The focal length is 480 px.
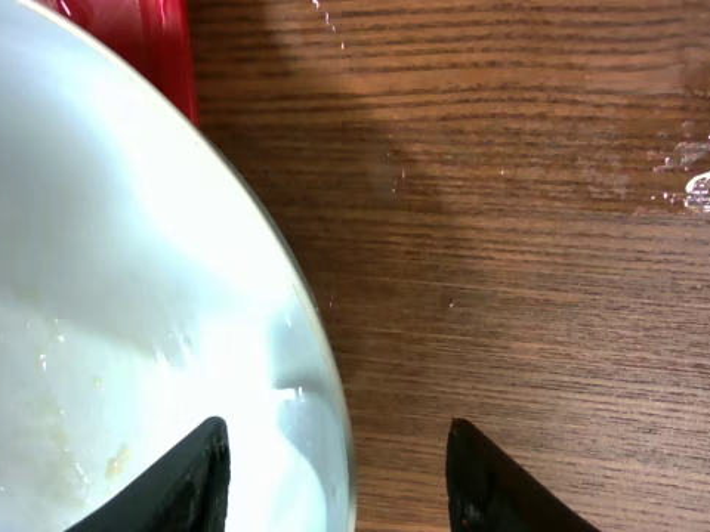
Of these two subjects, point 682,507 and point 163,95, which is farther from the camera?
point 682,507

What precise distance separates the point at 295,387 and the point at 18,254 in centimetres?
7.6

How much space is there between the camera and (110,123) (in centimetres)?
10.1

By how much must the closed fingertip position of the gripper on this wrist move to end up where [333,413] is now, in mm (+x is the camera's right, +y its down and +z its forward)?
(-1, -1, 15)

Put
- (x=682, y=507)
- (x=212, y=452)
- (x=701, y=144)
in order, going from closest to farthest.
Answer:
(x=212, y=452)
(x=701, y=144)
(x=682, y=507)

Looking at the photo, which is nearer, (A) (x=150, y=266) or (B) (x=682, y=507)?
(A) (x=150, y=266)

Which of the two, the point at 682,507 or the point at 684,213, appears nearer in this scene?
the point at 684,213

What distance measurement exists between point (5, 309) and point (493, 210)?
4.95 inches

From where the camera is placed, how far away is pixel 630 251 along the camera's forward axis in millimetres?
113

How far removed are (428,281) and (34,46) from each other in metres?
0.10

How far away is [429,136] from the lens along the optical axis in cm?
10.9

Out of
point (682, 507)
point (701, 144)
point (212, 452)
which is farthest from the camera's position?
point (682, 507)

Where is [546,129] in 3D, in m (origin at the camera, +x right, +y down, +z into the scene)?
(0.042, -0.030, 0.106)

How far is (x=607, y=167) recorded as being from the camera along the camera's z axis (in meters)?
0.11

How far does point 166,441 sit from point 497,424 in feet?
0.29

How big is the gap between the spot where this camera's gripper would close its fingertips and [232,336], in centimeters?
3.4

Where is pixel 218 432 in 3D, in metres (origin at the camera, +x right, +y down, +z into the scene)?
(-0.025, 0.030, 0.086)

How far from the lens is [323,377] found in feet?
0.35

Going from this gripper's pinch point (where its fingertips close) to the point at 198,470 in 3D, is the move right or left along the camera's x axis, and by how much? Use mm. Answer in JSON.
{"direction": "left", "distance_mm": 21}

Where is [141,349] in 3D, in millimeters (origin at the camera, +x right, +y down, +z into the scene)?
(-53, 21, 117)

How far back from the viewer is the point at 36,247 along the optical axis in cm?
11.3

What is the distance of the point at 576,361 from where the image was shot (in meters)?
0.12

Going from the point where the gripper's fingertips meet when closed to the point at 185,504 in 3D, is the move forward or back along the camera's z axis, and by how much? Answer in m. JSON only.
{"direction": "back", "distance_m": 0.026}

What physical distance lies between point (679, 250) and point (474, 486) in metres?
0.08

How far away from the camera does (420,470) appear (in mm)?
136

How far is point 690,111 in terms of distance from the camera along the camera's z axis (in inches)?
4.04
